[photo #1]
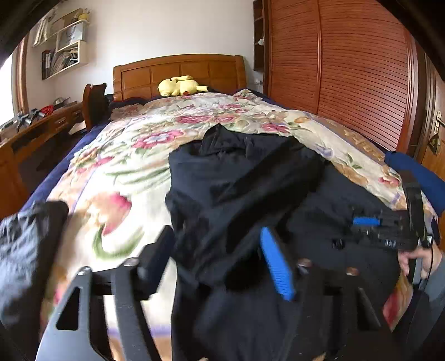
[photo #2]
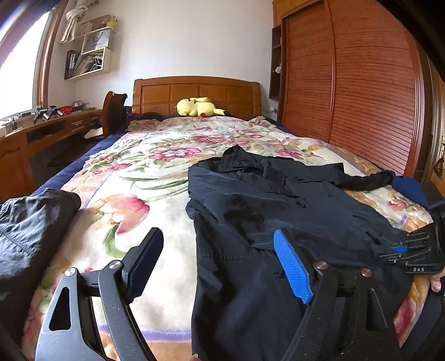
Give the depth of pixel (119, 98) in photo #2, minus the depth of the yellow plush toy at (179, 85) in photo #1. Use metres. -0.295 meters
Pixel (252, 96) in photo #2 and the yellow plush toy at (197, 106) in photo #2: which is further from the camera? pixel (252, 96) in photo #2
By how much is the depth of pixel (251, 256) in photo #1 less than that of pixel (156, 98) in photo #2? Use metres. 1.348 meters
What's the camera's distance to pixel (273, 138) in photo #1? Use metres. 0.553 meters
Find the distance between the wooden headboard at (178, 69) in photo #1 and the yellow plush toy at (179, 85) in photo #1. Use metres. 0.282 meters
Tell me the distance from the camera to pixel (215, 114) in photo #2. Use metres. 1.576 meters
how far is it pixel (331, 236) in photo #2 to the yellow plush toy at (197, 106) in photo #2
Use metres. 1.583 meters
